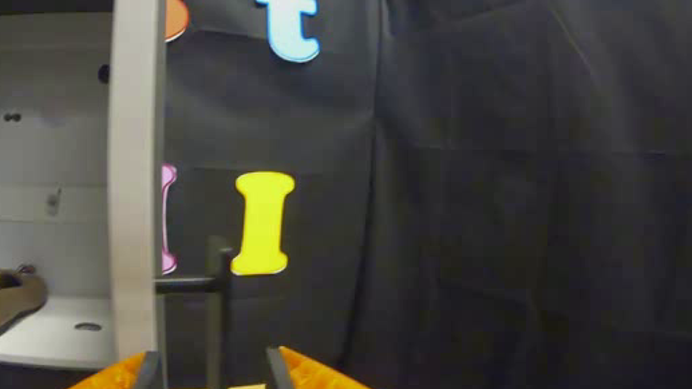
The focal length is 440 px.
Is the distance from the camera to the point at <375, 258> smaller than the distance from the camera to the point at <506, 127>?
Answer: Nope
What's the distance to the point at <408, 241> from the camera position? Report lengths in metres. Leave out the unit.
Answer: 1.24
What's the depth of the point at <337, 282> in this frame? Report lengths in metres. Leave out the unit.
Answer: 1.32
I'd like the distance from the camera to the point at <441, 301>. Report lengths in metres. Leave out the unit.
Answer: 1.11
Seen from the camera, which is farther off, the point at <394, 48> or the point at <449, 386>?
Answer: point at <394, 48>
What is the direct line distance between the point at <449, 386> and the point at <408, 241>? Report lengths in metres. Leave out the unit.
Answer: 0.48
